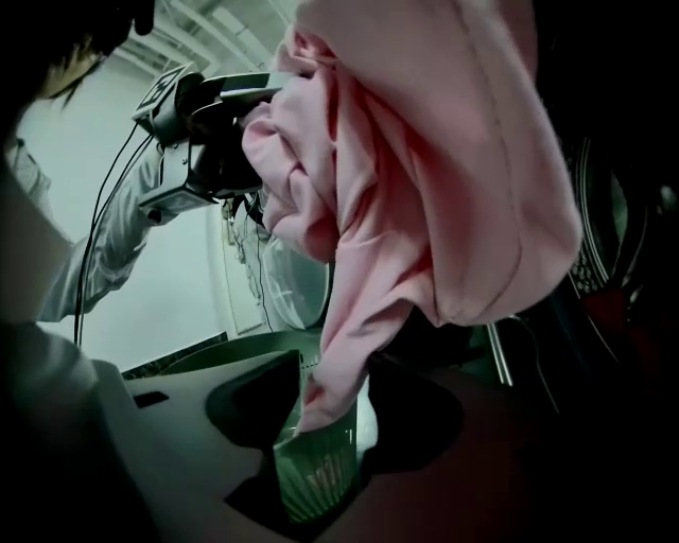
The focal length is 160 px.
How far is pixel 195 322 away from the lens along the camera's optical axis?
90.3 cm

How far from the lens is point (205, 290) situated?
1.015m

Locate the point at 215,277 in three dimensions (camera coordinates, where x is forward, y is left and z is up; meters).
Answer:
(1.114, 0.982, -0.033)

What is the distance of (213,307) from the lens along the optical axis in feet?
3.489

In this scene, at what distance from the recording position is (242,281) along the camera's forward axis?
53.57 inches

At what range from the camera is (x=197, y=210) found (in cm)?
98.2

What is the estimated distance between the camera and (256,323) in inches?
56.57

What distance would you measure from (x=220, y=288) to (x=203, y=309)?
218 millimetres

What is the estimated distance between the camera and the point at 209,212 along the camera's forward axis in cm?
108.0

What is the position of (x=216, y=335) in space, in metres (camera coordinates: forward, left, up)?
(1.038, 0.947, -0.492)

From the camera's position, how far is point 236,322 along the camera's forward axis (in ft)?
4.036

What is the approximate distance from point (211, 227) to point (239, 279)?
515 mm
